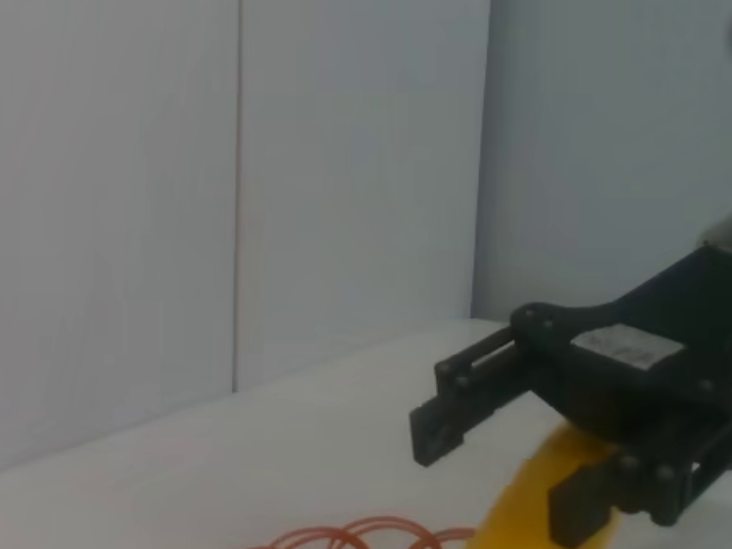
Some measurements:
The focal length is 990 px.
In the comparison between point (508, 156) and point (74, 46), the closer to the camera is point (74, 46).
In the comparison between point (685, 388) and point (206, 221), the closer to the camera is point (685, 388).
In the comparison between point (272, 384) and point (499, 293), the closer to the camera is point (272, 384).
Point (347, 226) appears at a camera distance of 78 cm.
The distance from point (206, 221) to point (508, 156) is 40 cm.
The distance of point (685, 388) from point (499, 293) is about 66 cm.
